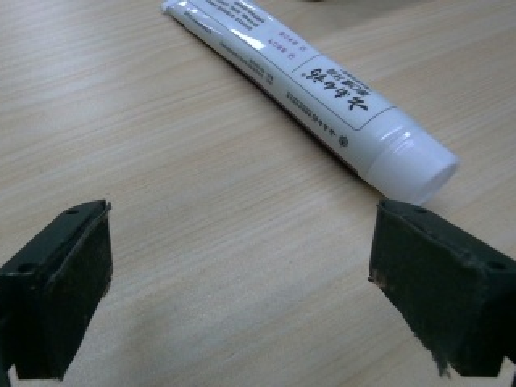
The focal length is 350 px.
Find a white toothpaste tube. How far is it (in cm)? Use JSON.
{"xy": [365, 129], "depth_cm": 13.9}
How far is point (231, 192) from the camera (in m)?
0.151
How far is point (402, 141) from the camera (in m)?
0.133
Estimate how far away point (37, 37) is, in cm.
21.8
